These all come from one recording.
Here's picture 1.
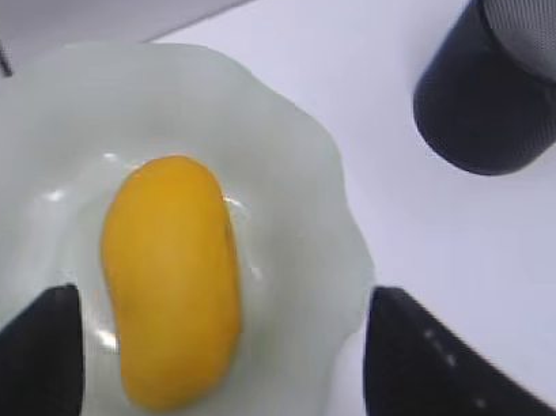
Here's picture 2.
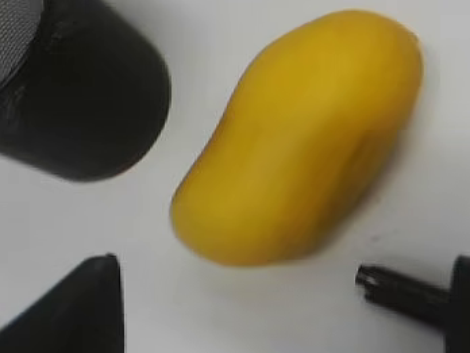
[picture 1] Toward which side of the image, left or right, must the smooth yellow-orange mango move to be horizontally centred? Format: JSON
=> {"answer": "right"}
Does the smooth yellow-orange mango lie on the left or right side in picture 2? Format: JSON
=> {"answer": "right"}
